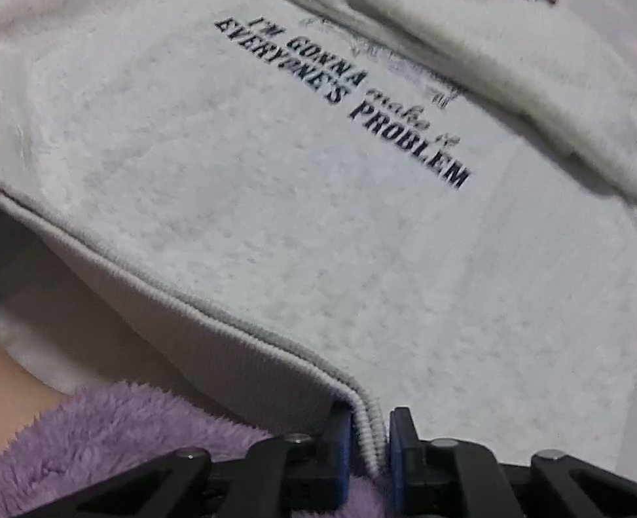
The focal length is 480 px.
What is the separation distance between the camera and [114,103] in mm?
243

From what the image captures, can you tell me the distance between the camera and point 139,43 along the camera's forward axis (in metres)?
0.27

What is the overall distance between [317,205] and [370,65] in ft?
0.44

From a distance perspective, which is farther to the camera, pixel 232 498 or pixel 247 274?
pixel 247 274

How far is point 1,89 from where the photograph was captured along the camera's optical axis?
0.22 metres

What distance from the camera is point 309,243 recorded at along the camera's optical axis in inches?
8.66

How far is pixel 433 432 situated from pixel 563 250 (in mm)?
143

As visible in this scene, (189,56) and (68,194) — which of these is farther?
(189,56)

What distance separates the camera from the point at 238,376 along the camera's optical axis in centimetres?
13.1

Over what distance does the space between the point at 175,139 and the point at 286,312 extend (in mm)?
109

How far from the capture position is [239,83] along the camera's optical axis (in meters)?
0.27

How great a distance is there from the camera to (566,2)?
52.3 cm

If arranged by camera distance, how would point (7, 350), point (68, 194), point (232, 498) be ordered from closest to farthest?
point (232, 498) < point (7, 350) < point (68, 194)

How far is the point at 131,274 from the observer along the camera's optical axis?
0.380 ft

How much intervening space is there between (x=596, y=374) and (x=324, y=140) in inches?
7.38

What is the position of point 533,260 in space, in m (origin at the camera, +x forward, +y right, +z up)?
(0.244, 0.115, 0.001)

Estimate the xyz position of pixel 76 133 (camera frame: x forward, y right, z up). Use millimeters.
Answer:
(227, -128, 67)

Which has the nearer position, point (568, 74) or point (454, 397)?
point (454, 397)

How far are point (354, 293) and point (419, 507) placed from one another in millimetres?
133

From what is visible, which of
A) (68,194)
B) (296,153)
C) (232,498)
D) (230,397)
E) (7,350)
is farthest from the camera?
(296,153)

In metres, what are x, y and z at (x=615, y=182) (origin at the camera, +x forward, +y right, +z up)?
(0.294, 0.207, 0.058)

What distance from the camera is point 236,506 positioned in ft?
0.21

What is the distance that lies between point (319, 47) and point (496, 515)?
1.016 ft
